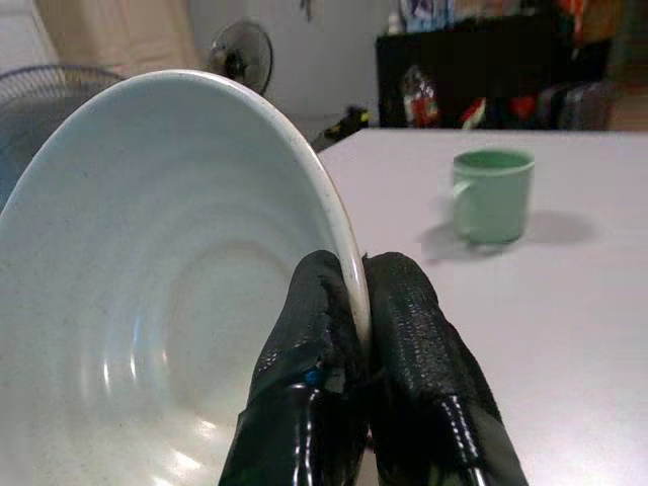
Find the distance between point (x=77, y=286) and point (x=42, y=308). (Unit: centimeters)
1.4cm.
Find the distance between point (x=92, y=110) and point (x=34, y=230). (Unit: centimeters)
5.5cm.
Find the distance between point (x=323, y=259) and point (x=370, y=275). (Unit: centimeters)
1.0cm.
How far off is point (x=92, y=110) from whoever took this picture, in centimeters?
12.9cm.
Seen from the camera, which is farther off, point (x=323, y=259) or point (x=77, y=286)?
Point (x=77, y=286).
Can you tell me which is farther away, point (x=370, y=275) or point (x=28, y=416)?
Point (x=28, y=416).
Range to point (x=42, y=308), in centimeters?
15.6cm.
